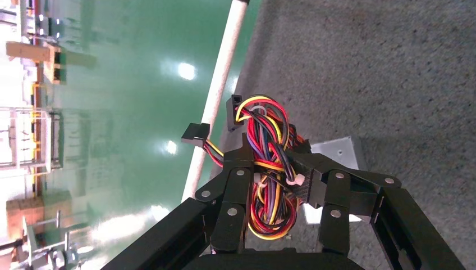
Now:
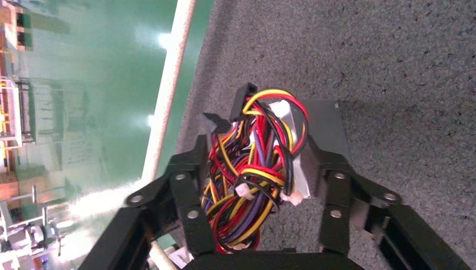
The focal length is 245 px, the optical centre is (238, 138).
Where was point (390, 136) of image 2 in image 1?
[406, 169]
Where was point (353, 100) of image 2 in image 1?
[371, 138]
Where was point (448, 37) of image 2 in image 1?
[447, 89]
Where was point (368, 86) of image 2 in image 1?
[383, 127]
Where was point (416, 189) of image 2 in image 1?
[432, 215]
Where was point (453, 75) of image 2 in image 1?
[454, 119]
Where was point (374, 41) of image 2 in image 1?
[386, 90]
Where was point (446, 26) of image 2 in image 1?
[444, 80]
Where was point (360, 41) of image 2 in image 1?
[374, 89]
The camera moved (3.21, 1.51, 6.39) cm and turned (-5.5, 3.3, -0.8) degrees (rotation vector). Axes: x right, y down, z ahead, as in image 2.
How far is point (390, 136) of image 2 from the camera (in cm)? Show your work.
Same point in image 1: (406, 169)
Lens distortion: small
Corrected for the turn = (406, 169) rotated by (5.5, -3.3, 0.8) degrees = (385, 147)
Shift in y = 147 - 136 = 11 px
Pixels from centre = 147 - 138 = 9 px
Depth = (focal length * move down - pixels from centre * move ahead) / shift = (245 * 1.51 - 9 * 6.39) / 11 = (369.95 - 57.51) / 11 = 312.44 / 11 = 28.4 cm
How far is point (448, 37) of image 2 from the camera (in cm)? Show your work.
Same point in image 1: (447, 89)
Lens distortion: small
Corrected for the turn = (447, 89) rotated by (5.5, -3.3, 0.8) degrees = (429, 70)
Shift in y = 70 - 37 = 33 px
Pixels from centre = 70 - 138 = -68 px
Depth = (focal length * move down - pixels from centre * move ahead) / shift = (245 * 1.51 - (-68) * 6.39) / 33 = (369.95 - (-434.52)) / 33 = 804.47 / 33 = 24.4 cm
